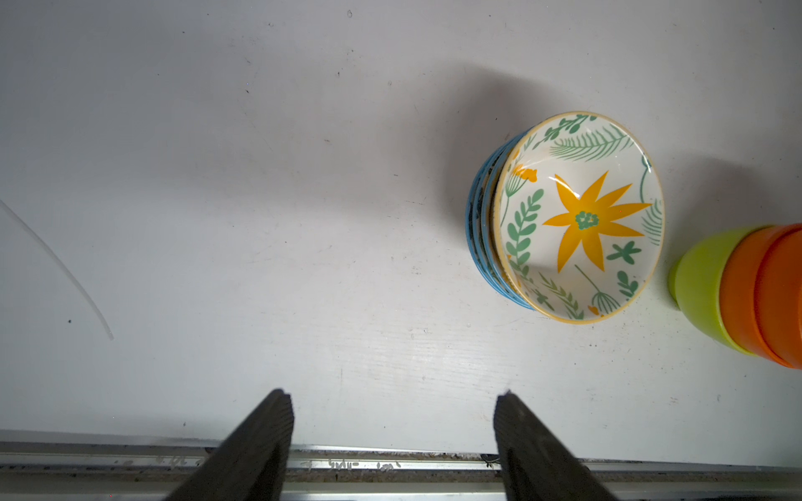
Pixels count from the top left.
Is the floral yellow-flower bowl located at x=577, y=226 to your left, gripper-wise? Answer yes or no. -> no
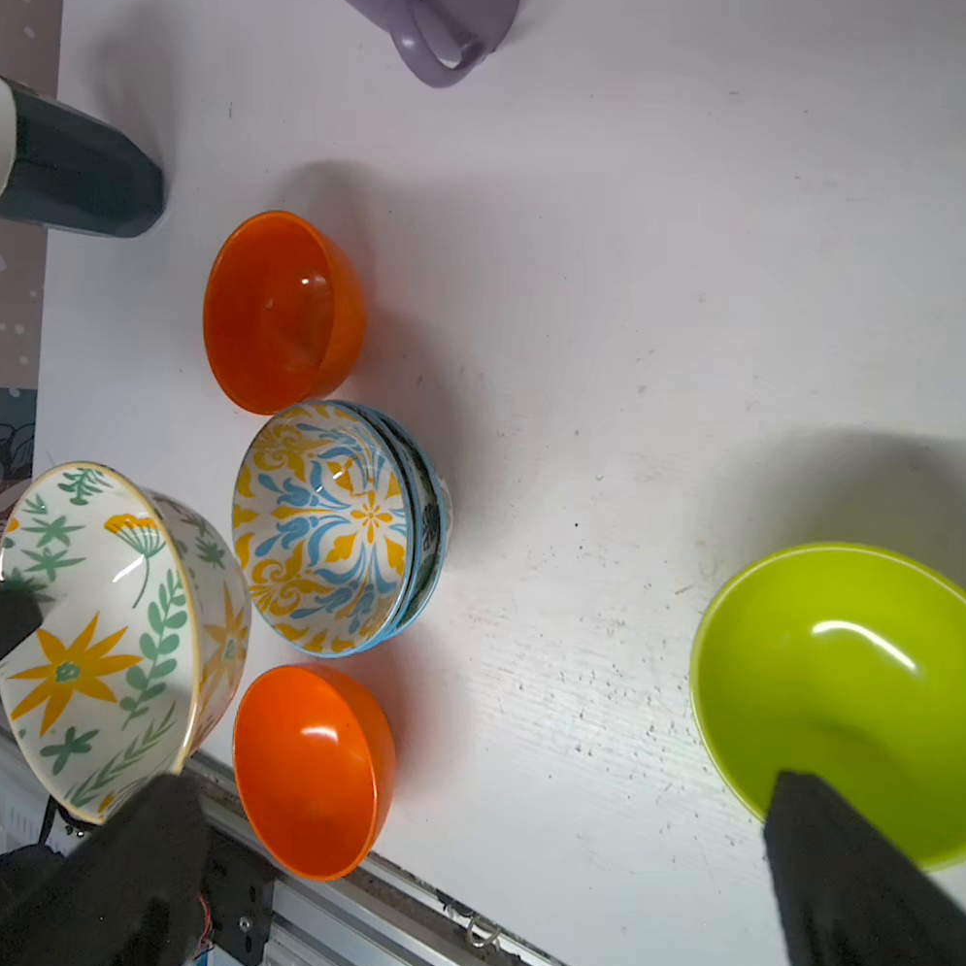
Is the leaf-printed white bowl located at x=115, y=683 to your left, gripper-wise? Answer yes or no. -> yes
